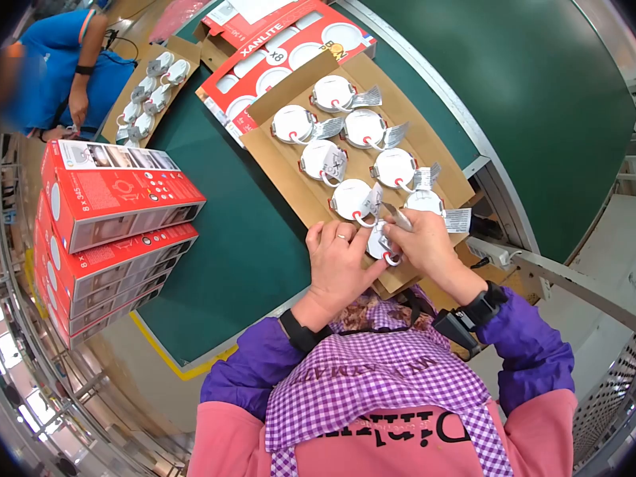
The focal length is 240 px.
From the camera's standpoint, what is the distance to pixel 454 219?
1.093 feet

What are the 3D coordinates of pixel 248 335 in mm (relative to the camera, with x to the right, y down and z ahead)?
(-101, 142, 327)

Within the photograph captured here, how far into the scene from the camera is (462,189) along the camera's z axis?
1.123 ft

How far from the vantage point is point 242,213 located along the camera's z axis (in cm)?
48.1

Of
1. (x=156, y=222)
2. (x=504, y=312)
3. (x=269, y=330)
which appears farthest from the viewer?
(x=156, y=222)

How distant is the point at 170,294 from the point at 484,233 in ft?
3.231

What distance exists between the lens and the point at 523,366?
0.617 ft

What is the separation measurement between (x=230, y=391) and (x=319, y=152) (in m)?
0.356

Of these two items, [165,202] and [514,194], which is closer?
[165,202]

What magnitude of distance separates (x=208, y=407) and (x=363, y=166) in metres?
0.385

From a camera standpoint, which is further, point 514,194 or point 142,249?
point 514,194

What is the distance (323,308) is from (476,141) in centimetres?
43.8

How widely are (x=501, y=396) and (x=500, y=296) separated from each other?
0.467 ft

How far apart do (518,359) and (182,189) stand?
2.068 feet

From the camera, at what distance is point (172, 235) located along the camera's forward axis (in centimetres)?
41.4

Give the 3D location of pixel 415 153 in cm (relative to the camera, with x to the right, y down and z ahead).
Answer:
(15.4, -13.5, 34.9)

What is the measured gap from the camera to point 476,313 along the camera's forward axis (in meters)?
0.244

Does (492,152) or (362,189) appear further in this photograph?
(492,152)

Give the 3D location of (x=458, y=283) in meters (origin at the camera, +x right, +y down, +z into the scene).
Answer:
(0.166, 0.054, 0.252)

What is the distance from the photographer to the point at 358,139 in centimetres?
33.5

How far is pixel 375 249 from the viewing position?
0.369 meters

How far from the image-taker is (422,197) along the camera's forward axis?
1.120 ft

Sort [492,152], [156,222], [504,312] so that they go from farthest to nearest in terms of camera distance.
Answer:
[492,152]
[156,222]
[504,312]
